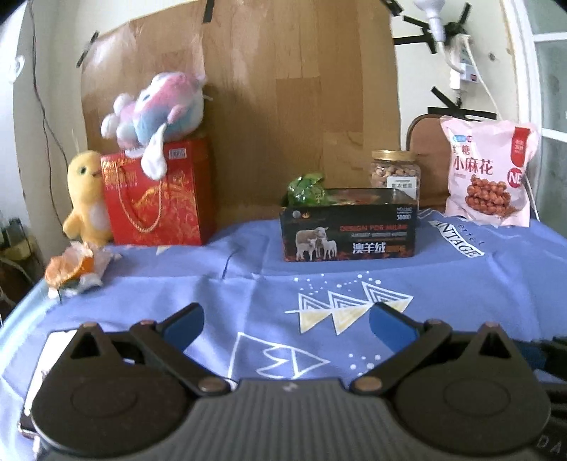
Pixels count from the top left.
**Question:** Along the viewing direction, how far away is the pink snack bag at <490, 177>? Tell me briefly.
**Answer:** Depth: 414 mm.

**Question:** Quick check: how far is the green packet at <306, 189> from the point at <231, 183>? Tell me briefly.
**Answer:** I'd say 185 mm.

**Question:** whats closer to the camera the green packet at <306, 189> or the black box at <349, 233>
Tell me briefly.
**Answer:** It looks like the black box is nearer.

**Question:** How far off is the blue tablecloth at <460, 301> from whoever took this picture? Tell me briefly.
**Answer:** The blue tablecloth at <460, 301> sits about 261 mm away.

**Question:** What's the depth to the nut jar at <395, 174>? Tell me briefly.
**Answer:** It's about 458 mm away.

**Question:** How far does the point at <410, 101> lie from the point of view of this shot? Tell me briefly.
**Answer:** 477 mm or so.

